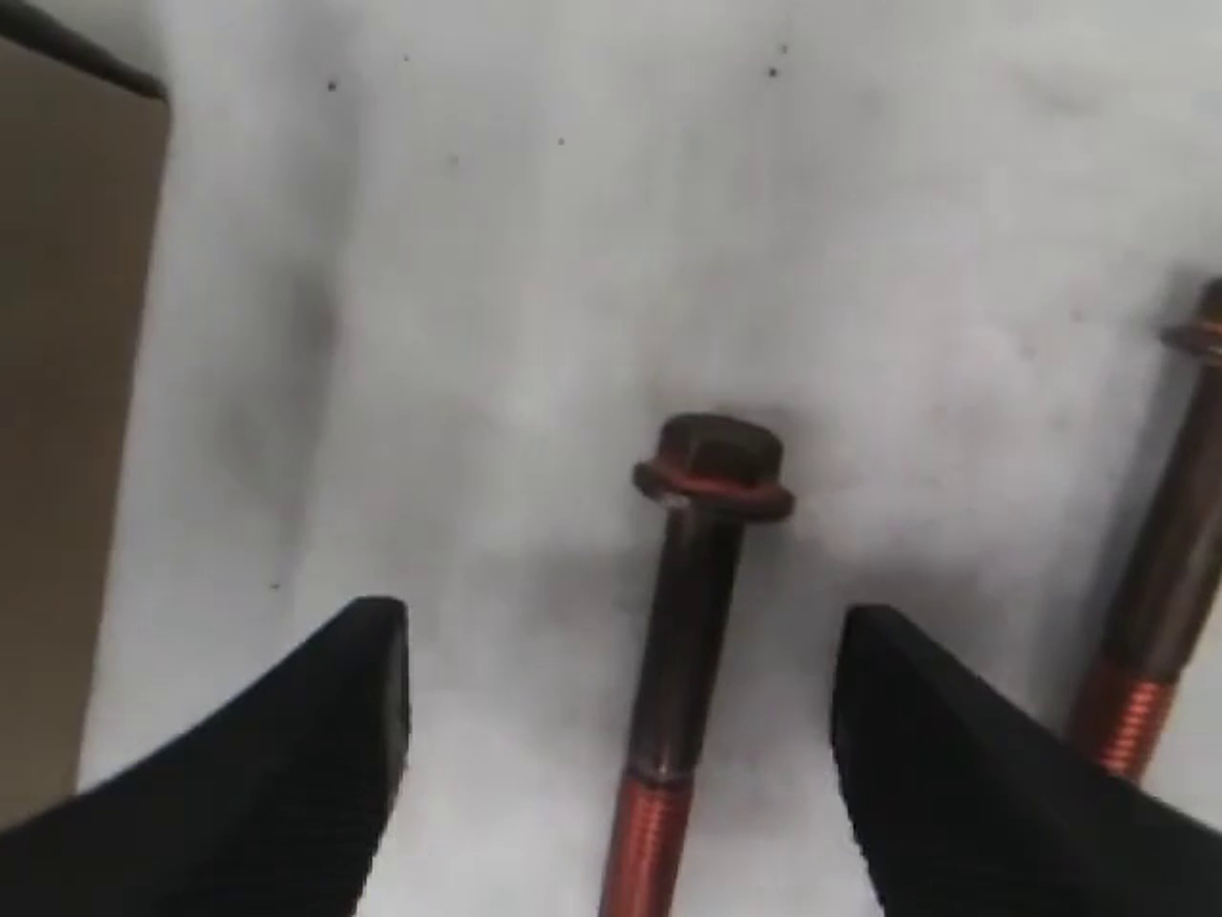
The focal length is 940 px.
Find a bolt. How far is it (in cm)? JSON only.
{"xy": [695, 574], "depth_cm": 12.3}
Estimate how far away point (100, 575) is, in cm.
13.8
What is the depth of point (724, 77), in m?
0.128
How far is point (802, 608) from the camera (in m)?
0.130
